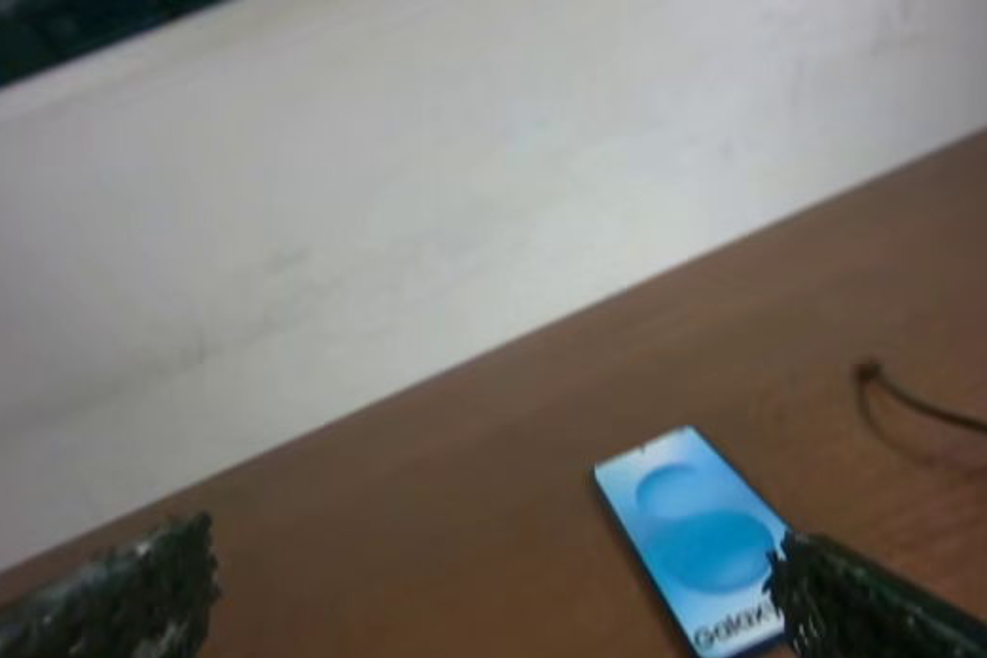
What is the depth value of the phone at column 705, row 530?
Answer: 0.330 meters
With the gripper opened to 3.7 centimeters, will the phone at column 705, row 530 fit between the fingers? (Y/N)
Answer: N
